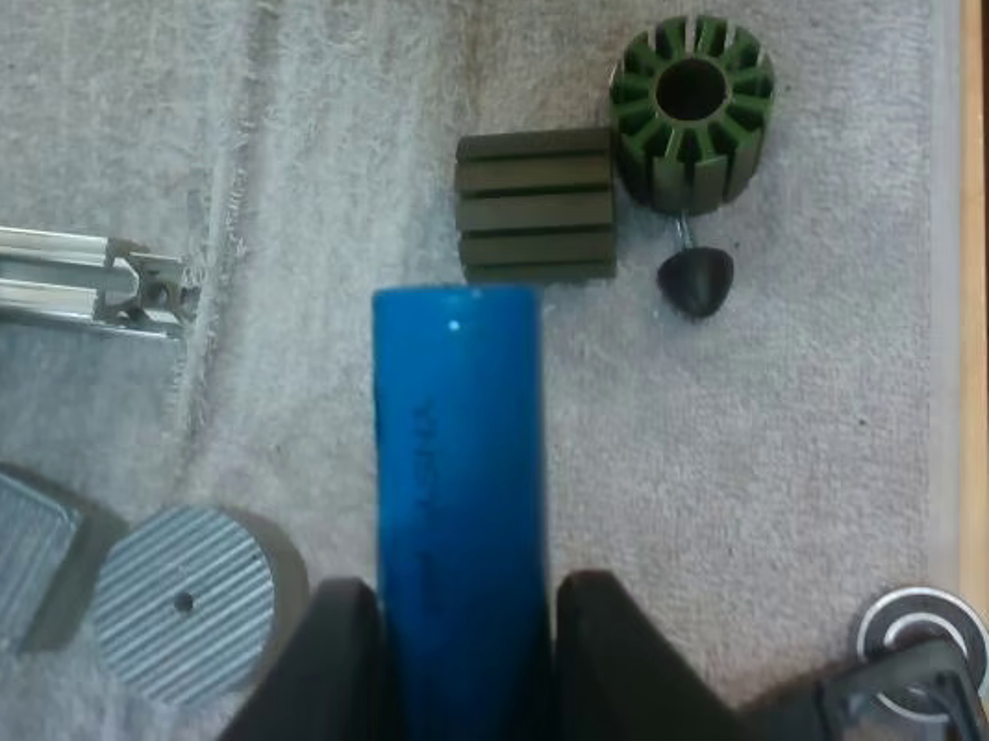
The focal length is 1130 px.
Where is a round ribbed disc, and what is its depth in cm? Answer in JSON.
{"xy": [184, 602], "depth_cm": 28.8}
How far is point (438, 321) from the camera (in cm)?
9.6
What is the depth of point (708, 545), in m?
0.293
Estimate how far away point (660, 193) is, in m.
0.298
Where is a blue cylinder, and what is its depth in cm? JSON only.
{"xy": [463, 517], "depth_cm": 9.5}
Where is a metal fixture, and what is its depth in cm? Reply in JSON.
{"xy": [689, 87], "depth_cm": 28.5}
